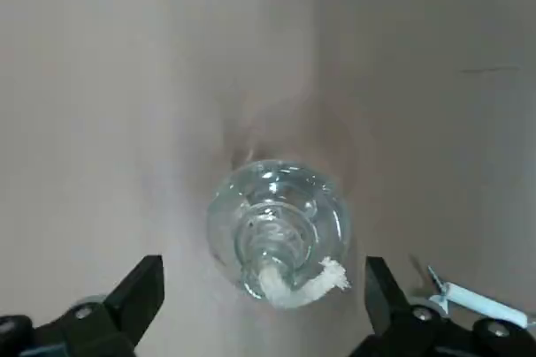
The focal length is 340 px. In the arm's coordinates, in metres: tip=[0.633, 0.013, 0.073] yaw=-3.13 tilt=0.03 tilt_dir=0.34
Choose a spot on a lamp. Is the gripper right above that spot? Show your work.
Lamp: at (279, 230)
Spot straight below the gripper: (269, 249)
Error right in the picture ~ 0.004 m
Error up in the picture ~ 0.004 m
Picture right, in the arm's axes = (cos(yaw), sin(yaw)) = (cos(-3.13), sin(-3.13)) = (-1.000, -0.012)
Picture up, in the arm's axes = (-sin(yaw), cos(yaw)) = (0.012, -1.000)
Move = error right * picture right + error up * picture up = 0.004 * (-1.000, -0.012) + 0.004 * (0.012, -1.000) = (-0.004, -0.004) m
Goal = tip + move = (0.633, 0.013) + (-0.004, -0.004) = (0.629, 0.009) m
Distance to move = sqrt((-0.004)**2 + (-0.004)**2) = 0.006 m
Lined up (within 0.02 m)? 0.006 < 0.02, so yes
